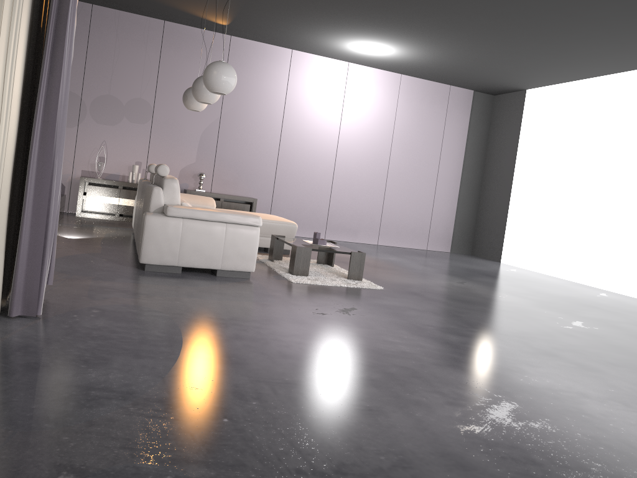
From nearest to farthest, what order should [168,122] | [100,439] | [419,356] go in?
1. [100,439]
2. [419,356]
3. [168,122]

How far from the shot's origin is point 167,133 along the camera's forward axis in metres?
8.34

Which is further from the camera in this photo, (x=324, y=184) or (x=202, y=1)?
(x=324, y=184)

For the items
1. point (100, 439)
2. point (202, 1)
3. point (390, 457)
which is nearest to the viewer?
point (100, 439)

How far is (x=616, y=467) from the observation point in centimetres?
192

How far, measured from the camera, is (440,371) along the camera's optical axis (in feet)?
9.03

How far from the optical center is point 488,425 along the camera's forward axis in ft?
7.03

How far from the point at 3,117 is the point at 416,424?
2.11m

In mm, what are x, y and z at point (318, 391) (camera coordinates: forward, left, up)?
(2260, -1, -736)

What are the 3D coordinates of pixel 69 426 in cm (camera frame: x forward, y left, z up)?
(168, 76, -65)

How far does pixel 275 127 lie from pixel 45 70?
6.35 m

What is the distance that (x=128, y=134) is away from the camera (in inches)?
321

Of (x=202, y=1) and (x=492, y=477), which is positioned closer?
(x=492, y=477)

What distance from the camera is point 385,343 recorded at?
3144 mm

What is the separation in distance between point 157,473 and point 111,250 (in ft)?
12.9

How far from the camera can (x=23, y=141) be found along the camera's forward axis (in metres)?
2.78

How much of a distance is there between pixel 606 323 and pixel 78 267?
14.4 ft

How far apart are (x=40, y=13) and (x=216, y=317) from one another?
6.10ft

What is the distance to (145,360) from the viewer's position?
2.35 meters

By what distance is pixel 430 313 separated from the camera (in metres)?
4.19

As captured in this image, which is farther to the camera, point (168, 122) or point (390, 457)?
point (168, 122)

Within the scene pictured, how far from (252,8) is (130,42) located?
84.9 inches

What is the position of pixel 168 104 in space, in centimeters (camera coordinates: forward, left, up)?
(831, 226, 162)
